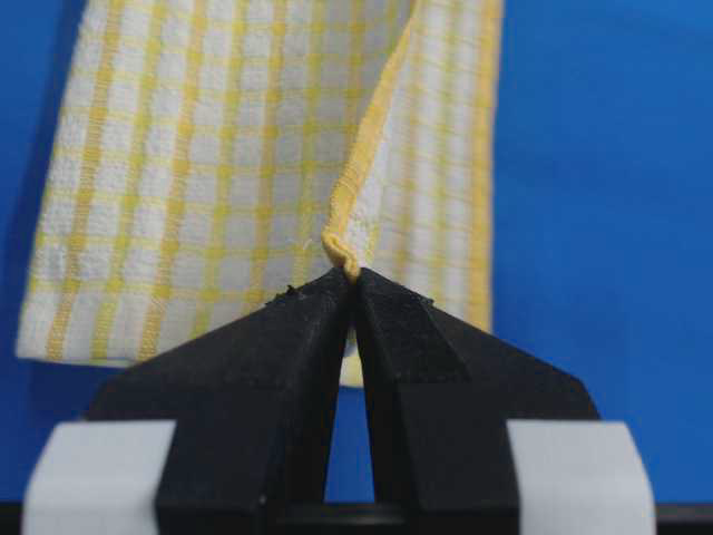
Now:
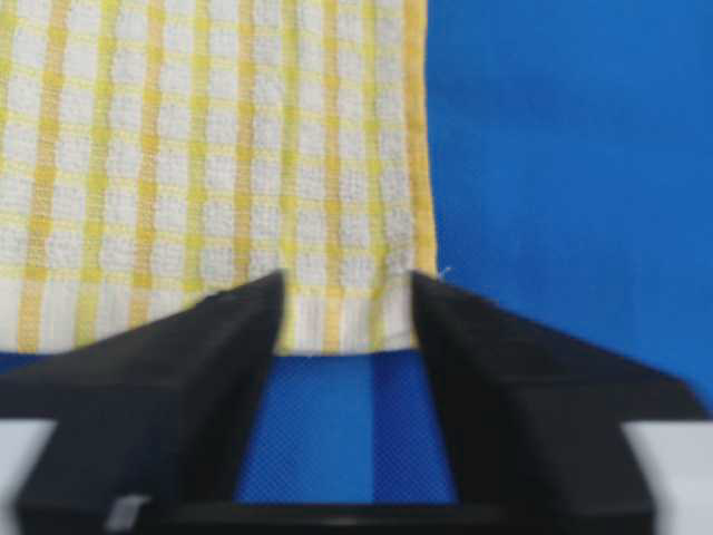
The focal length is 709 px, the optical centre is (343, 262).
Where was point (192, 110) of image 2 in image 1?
[215, 142]
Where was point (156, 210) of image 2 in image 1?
[182, 225]
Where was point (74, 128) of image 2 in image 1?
[111, 154]
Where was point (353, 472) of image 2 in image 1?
[352, 471]
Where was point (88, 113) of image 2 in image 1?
[124, 141]
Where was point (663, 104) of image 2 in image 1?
[637, 151]
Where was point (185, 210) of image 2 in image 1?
[207, 228]
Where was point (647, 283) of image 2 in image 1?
[623, 311]
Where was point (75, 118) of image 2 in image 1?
[112, 145]
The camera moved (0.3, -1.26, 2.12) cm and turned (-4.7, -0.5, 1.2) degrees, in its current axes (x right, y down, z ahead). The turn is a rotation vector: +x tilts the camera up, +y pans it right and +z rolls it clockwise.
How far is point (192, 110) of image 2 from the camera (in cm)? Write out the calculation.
Same point in image 1: (215, 142)
Lens distortion: small
Corrected for the turn = (215, 142) rotated by (4.7, 0.5, -1.2) degrees = (216, 84)
Parallax in y = 84 - 110 = -26 px
Pixels from centre = 84 - 262 = -178 px
Depth = (focal length * move down - pixels from centre * move ahead) / parallax = (709 * (-1.26) - (-178) * 2.12) / (-26) = (-893.34 - (-377.36)) / (-26) = -515.98 / (-26) = 19.8 cm
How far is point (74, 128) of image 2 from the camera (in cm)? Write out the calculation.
Same point in image 1: (111, 154)
Lens distortion: small
Corrected for the turn = (111, 154) rotated by (4.7, 0.5, -1.2) degrees = (111, 99)
Parallax in x = 111 - 74 = 37 px
Pixels from centre = 111 - 343 = -232 px
Depth = (focal length * move right - pixels from centre * move ahead) / parallax = (709 * 0.3 - (-232) * 2.12) / 37 = (212.7 - (-491.84)) / 37 = 704.54 / 37 = 19.0 cm
